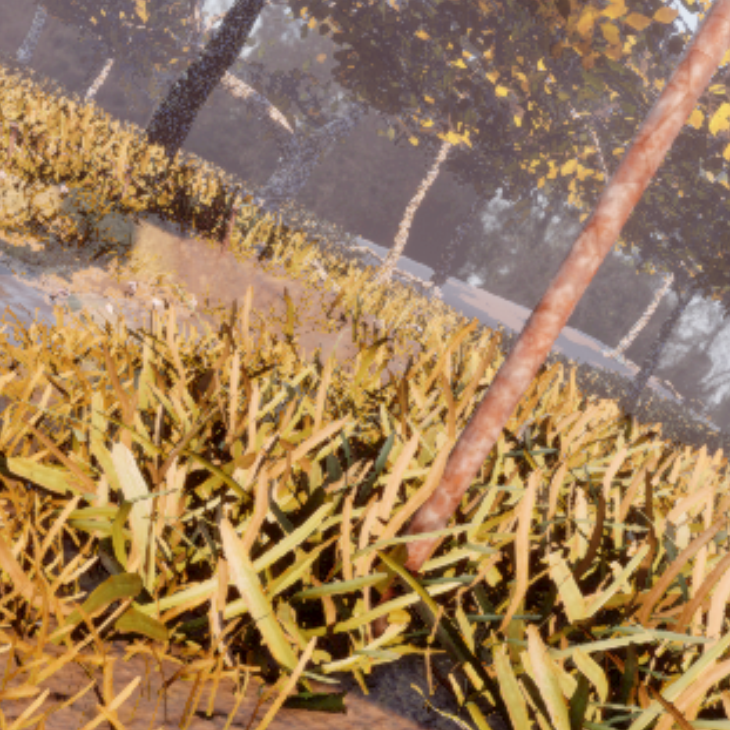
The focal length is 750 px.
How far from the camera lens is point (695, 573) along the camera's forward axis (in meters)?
3.53

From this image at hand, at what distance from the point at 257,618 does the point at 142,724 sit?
0.55m

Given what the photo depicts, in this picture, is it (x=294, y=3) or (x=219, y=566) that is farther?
(x=294, y=3)

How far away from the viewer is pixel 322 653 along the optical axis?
3214mm

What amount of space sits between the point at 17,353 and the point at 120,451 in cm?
237

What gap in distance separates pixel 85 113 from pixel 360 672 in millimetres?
21400

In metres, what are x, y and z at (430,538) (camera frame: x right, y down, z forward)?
(0.32, 0.83, 3.45)

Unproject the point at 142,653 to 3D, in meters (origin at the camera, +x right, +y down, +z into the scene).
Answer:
(-0.87, 1.14, 2.93)

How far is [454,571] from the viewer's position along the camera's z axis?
4044 mm

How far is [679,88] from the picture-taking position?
3209 millimetres

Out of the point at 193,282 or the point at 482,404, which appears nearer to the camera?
the point at 482,404

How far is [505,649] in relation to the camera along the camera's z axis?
3633 millimetres

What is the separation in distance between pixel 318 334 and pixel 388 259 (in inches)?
1429

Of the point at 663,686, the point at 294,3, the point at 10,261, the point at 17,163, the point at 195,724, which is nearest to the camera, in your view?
the point at 195,724

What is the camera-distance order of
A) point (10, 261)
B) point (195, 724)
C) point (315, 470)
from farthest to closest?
1. point (10, 261)
2. point (315, 470)
3. point (195, 724)

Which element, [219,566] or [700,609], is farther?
[700,609]

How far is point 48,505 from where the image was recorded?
13.5ft

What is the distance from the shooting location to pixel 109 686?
7.90ft

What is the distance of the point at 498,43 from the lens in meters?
44.1

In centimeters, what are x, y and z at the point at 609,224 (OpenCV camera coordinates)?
(107, -60, 327)

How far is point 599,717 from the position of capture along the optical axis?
10.1ft

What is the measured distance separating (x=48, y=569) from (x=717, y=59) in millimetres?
3618

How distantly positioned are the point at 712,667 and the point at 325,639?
170 centimetres
